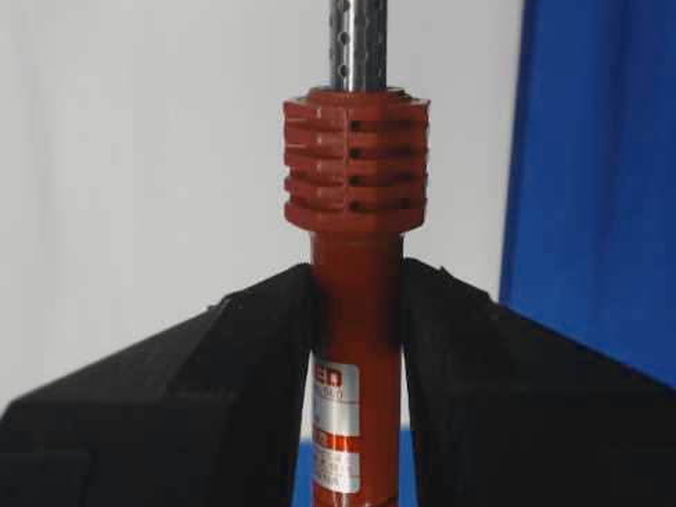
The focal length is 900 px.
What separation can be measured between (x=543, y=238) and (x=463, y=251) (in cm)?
3.7

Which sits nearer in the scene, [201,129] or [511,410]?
[511,410]

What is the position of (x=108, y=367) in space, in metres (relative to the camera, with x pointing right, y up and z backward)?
(-0.024, -0.012, -0.095)

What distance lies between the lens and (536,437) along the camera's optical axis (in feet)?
0.264

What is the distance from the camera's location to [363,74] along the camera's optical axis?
148mm

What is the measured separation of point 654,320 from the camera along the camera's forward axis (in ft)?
1.323

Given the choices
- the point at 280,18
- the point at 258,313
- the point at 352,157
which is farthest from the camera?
the point at 280,18

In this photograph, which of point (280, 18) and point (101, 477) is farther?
point (280, 18)

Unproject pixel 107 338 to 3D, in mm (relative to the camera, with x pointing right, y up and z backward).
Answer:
(-87, -32, -342)

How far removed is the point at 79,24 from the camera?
0.292 meters

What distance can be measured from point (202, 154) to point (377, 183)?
0.181 m

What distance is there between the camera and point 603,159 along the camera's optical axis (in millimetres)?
361

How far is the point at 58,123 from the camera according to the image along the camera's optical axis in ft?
0.997

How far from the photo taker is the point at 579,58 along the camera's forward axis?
13.35 inches

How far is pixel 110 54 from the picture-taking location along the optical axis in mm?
298

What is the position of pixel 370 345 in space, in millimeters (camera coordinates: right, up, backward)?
(6, -16, -156)

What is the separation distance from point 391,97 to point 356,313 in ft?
0.122

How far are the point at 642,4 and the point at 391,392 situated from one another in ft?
0.774

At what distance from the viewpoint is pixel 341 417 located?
15.8cm

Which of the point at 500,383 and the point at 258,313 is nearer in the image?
the point at 500,383

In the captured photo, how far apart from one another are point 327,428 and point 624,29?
238 mm

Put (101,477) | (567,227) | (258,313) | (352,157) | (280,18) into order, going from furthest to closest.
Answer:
(567,227) → (280,18) → (352,157) → (258,313) → (101,477)

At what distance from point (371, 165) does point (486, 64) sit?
19.8 cm
